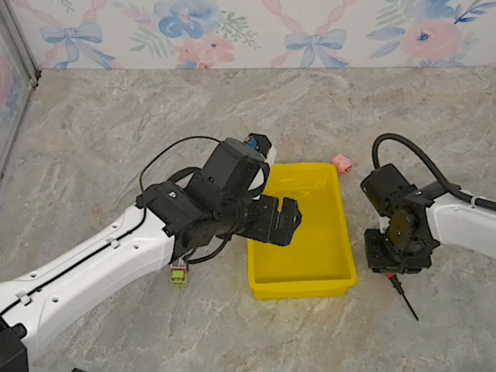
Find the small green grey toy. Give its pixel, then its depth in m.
(179, 269), 0.889 m
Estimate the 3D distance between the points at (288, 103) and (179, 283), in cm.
47.6
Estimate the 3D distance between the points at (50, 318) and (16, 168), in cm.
69.5
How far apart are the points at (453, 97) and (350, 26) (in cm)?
29.3
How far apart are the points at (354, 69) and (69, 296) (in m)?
0.932
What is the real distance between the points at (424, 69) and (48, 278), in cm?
102.4
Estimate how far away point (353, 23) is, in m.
1.151
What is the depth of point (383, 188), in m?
0.774
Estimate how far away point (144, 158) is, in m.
1.073
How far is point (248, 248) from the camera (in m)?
0.867
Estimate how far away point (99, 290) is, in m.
0.493
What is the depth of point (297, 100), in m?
1.174
